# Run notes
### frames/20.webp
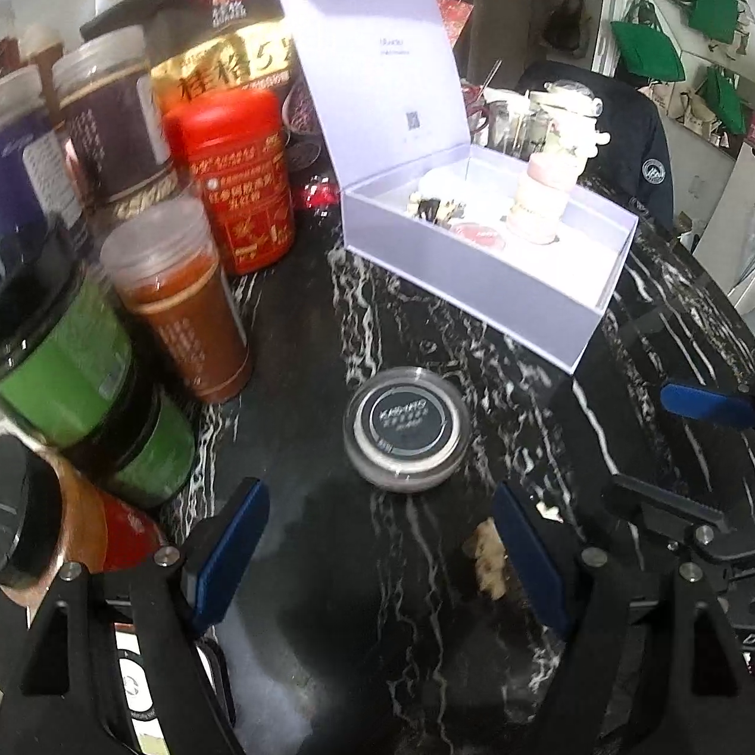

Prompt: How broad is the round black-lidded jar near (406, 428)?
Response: I'd say 6.7 cm.

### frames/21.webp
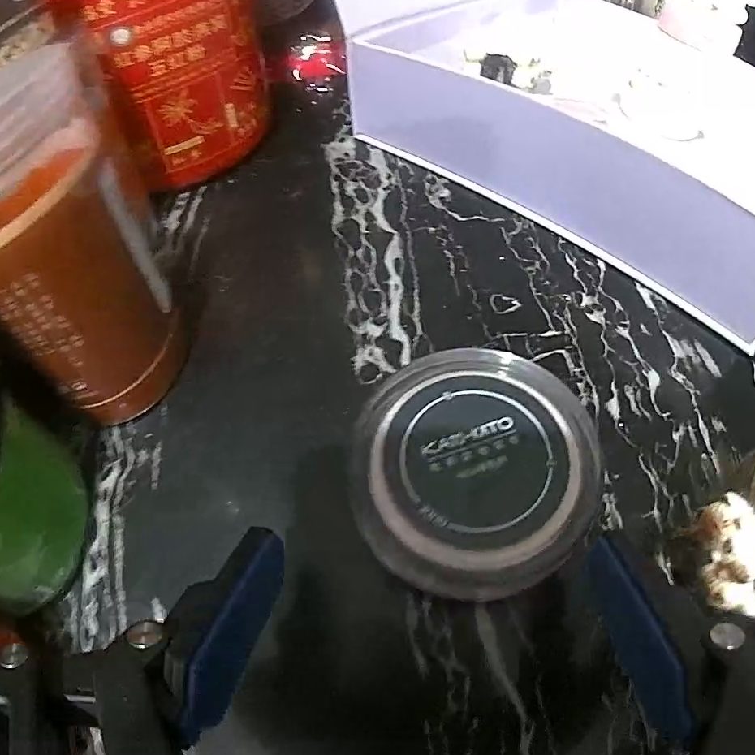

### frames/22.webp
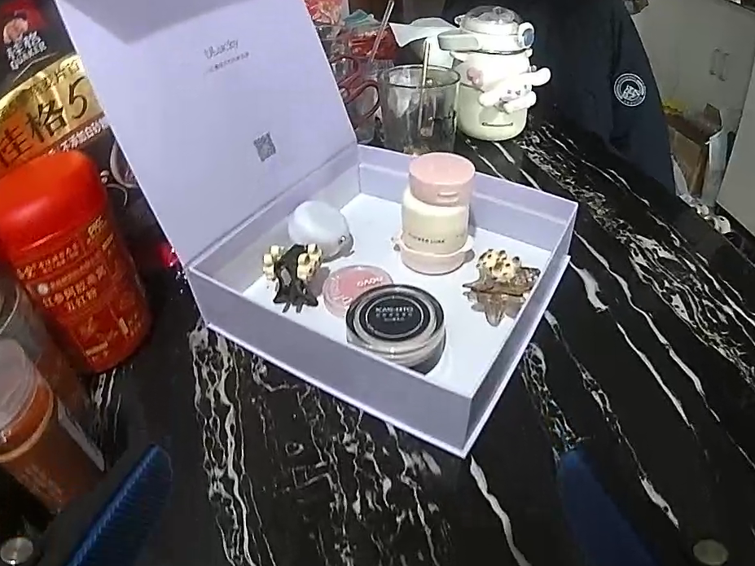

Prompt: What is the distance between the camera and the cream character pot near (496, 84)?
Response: The cream character pot near (496, 84) sits about 52.7 cm away.

